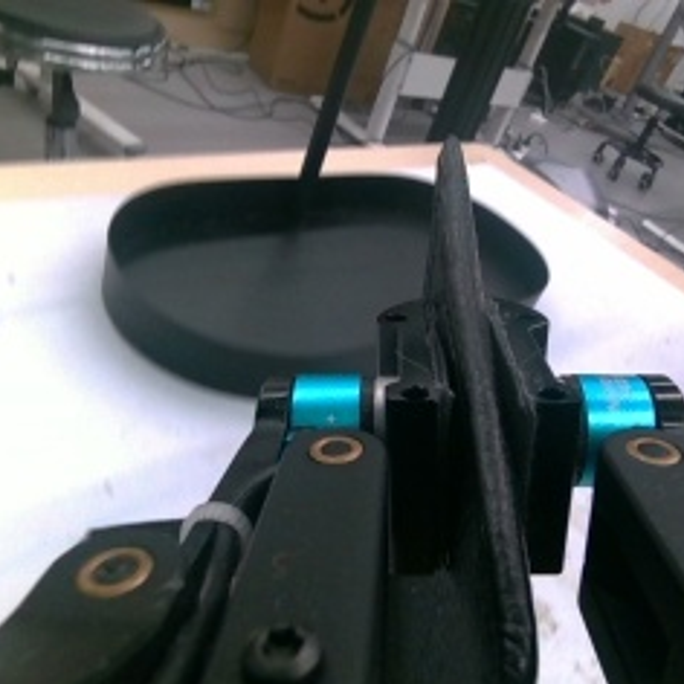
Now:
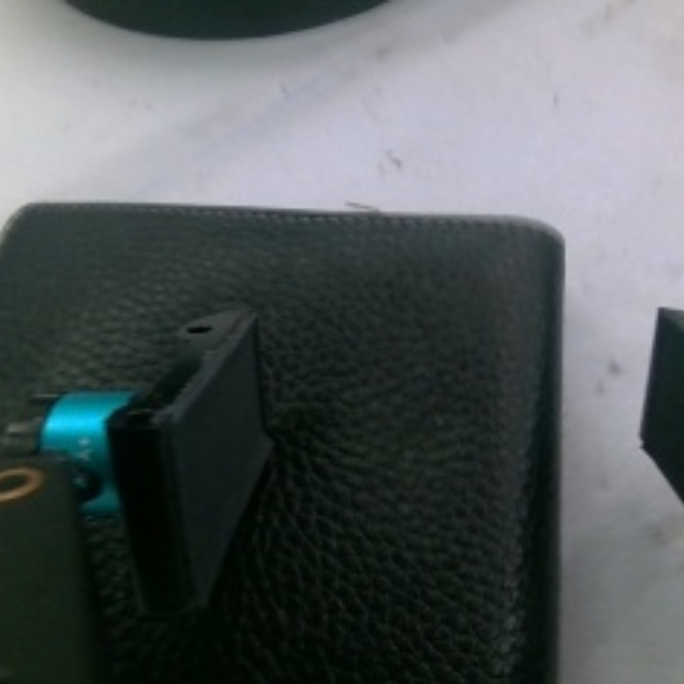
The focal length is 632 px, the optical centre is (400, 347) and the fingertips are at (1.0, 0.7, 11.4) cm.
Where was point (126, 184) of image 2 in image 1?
[161, 484]
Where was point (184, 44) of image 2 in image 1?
[202, 391]
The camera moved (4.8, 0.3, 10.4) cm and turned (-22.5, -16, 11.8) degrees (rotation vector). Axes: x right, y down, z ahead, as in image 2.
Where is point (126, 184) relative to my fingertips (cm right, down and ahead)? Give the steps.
Same point in image 1: (161, 484)
Lens distortion: small
Corrected for the turn = (161, 484) rotated by (22.5, 16, -11.8) degrees = (356, 257)
Shift in x = 356 - 126 = 230 px
Pixels from centre = 356 - 400 = -44 px
Depth = (focal length * move right - pixels from centre * move ahead) / shift = (632 * 4.8 - (-44) * 10.4) / 230 = (3033.6 - (-457.6)) / 230 = 3491.2 / 230 = 15.2 cm
Right of the camera = (x - centre x) * depth / focal length = (126 - 400) * 15.2 / 632 = -6.6 cm
Down from the camera = (y - centre y) * depth / focal length = (184 - 347) * 15.2 / 632 = -3.9 cm
Offset = (right, down, depth) - fingertips = (-6.6, -3.9, 15.2) - (1.0, 0.7, 11.4) = (-7.6, -4.6, 3.8) cm
Between the fingers? no
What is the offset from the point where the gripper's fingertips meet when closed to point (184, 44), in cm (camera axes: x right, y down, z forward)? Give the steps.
Same point in image 1: (202, 391)
Lens distortion: small
Corrected for the turn = (202, 391) rotated by (22.5, 16, -11.8) degrees = (368, 162)
Shift in x = 368 - 184 = 184 px
Pixels from centre = 368 - 400 = -32 px
Depth = (focal length * move right - pixels from centre * move ahead) / shift = (632 * 4.8 - (-32) * 10.4) / 184 = (3033.6 - (-332.8)) / 184 = 3366.4 / 184 = 18.3 cm
Right of the camera = (x - centre x) * depth / focal length = (184 - 400) * 18.3 / 632 = -6.3 cm
Down from the camera = (y - centre y) * depth / focal length = (44 - 347) * 18.3 / 632 = -8.8 cm
Offset = (right, down, depth) - fingertips = (-6.3, -8.8, 18.3) - (1.0, 0.7, 11.4) = (-7.3, -9.5, 6.9) cm
Between the fingers? no
